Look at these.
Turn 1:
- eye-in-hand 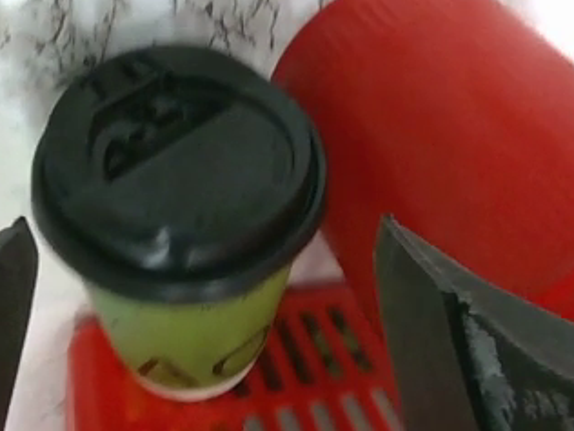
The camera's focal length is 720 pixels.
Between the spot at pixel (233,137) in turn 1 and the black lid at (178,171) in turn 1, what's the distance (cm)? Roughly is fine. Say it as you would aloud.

Two centimetres

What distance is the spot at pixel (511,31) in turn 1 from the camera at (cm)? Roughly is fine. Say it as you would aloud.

Twenty-three centimetres

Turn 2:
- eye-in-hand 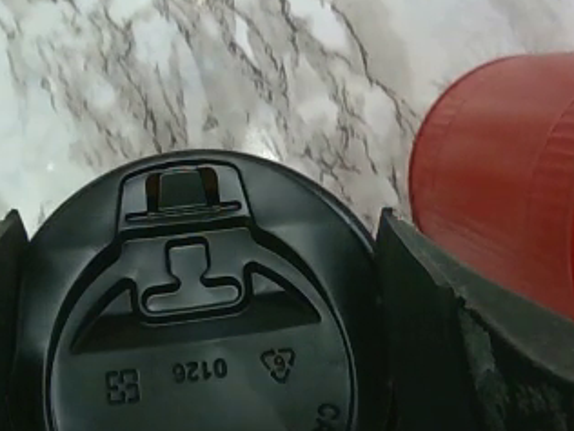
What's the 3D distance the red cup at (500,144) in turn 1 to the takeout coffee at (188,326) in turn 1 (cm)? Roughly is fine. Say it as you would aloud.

Ten centimetres

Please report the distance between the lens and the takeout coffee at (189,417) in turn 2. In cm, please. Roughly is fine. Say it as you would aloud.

Thirteen centimetres

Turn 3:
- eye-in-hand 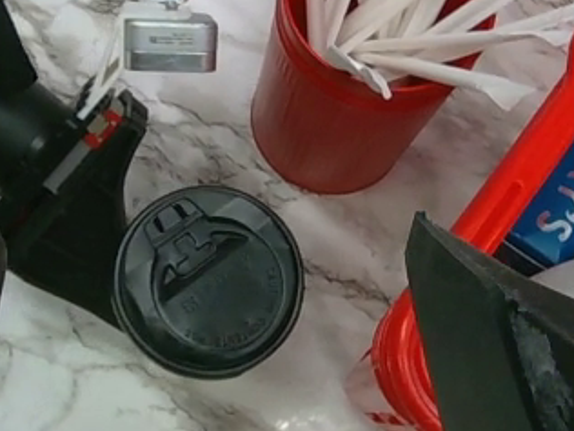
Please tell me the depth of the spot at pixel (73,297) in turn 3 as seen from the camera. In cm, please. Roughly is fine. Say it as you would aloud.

Thirty-seven centimetres

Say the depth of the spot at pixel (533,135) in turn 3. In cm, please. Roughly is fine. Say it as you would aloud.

Twenty-three centimetres

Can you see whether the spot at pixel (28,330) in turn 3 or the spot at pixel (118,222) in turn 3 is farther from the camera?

The spot at pixel (28,330) in turn 3

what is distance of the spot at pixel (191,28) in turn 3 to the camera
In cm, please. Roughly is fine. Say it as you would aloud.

Thirty-two centimetres

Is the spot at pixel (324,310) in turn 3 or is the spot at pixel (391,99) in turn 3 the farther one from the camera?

The spot at pixel (324,310) in turn 3

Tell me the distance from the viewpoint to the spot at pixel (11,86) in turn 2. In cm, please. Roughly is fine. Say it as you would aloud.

Twenty-eight centimetres

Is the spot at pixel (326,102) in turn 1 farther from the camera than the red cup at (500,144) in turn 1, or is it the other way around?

The spot at pixel (326,102) in turn 1

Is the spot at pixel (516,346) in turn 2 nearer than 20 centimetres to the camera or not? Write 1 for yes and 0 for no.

1

